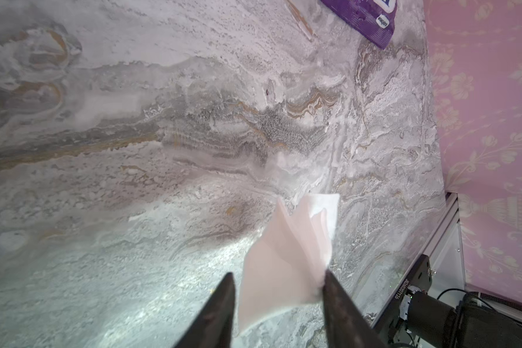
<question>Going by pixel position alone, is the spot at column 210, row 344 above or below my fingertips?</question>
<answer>Below</answer>
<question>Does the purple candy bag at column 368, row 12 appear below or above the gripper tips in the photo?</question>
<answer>Above</answer>
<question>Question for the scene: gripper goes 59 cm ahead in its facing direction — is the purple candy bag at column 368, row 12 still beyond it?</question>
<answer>No</answer>
